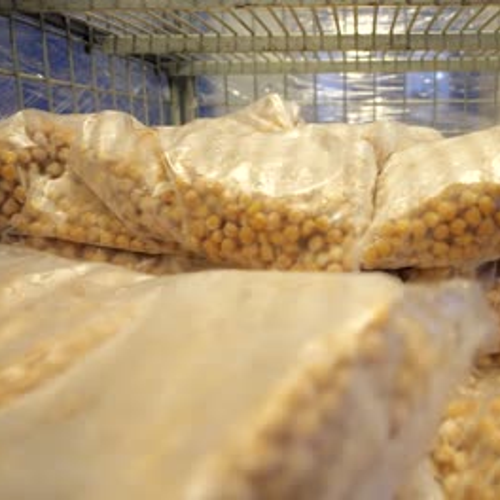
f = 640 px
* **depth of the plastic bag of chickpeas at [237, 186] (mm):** 422
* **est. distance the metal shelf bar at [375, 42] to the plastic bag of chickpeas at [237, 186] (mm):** 321
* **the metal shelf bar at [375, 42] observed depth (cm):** 67.0
